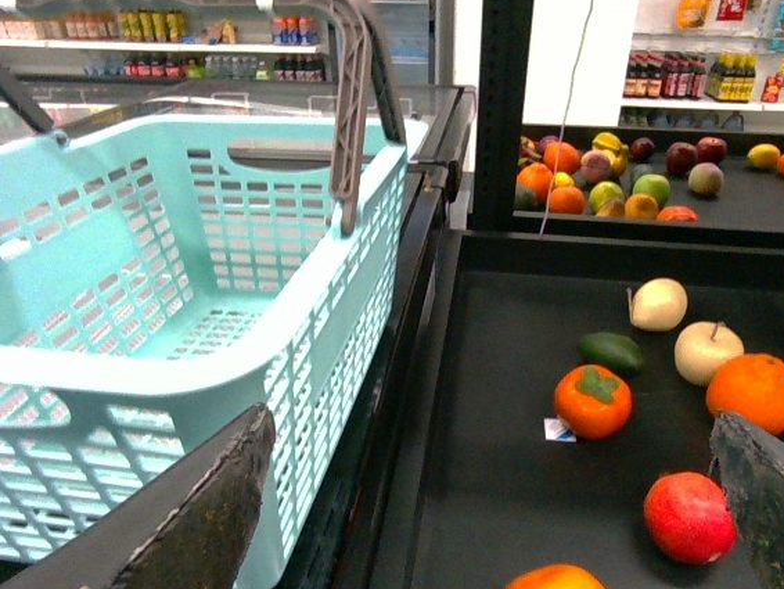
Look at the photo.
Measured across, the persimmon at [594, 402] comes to 9 cm.
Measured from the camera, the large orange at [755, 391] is 62 cm away.
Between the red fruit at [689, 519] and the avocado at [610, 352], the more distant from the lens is the avocado.
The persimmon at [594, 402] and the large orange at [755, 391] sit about 18 cm from each other.
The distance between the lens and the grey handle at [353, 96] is 26 cm.
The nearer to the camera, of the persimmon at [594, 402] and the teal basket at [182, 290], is the teal basket.
